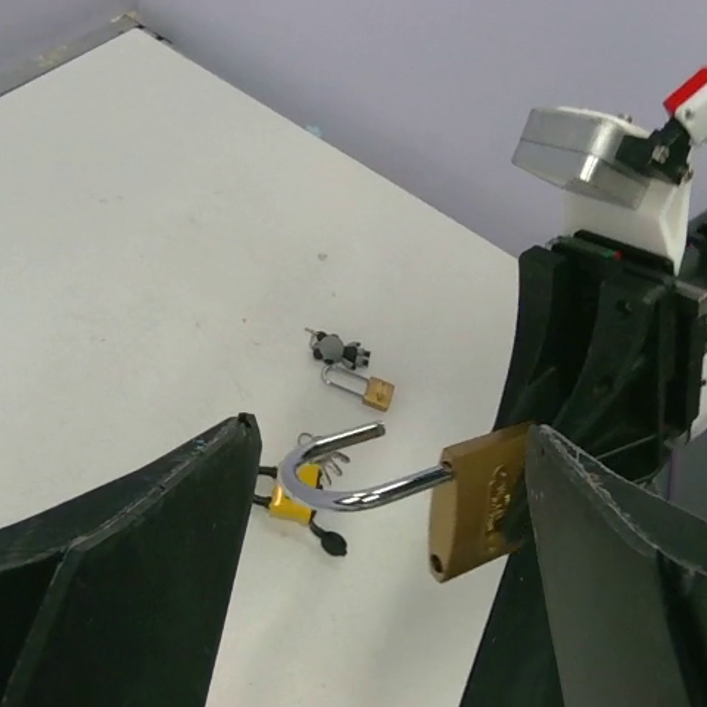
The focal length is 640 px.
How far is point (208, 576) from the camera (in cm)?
11.7
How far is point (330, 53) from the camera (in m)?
0.800
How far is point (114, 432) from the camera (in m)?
0.531
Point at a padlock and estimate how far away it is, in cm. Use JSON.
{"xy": [376, 396], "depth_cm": 63.4}
